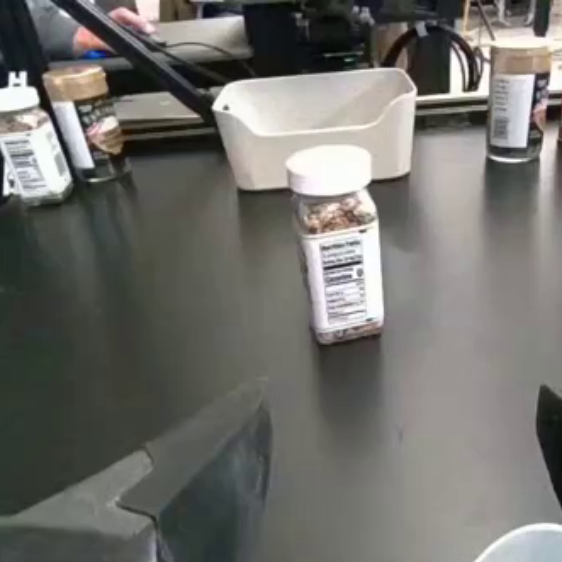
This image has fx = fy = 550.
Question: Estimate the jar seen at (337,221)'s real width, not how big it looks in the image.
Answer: ~4.5 cm.

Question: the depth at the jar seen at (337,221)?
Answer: ~29.7 cm.

